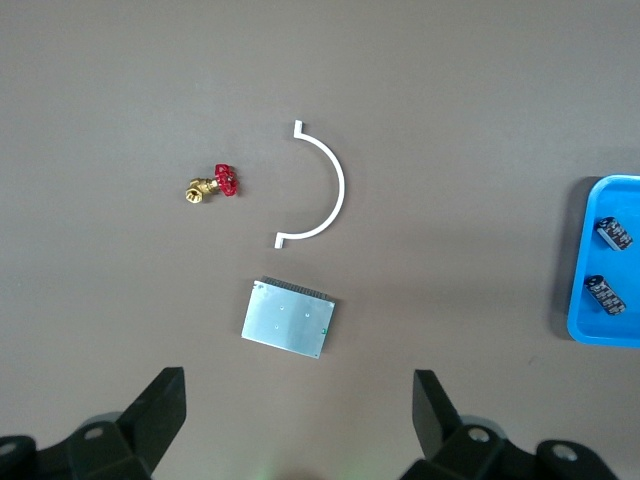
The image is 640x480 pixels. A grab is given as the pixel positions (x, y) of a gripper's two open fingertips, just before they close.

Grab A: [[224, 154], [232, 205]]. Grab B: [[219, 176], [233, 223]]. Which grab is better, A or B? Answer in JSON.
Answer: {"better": "A", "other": "finger_hits_object"}

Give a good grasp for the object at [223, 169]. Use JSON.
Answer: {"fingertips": [[222, 154], [235, 205]]}

